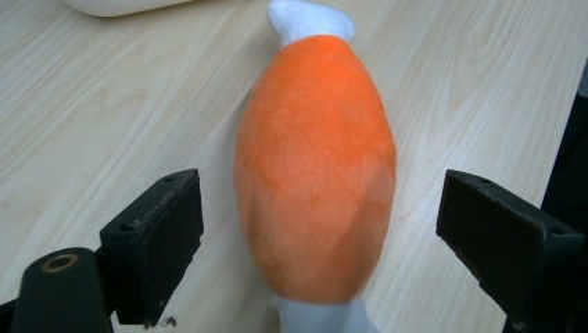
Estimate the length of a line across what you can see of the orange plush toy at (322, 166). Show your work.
Actual size ~ 7.2 cm
Opposite edges: (234, 163), (394, 170)
Apparent size = sqrt((394 - 234)**2 + (170 - 163)**2) = 160 px
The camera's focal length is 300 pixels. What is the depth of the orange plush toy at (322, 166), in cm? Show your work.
Depth = focal length * actual size / apparent size = 300 * 7.2 / 160 = 13.5 cm
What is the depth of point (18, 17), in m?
0.192
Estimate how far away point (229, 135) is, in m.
0.177
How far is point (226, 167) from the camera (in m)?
0.172
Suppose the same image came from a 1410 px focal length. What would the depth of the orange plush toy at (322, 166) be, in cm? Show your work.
Depth = focal length * actual size / apparent size = 1410 * 7.2 / 160 = 63.5 cm
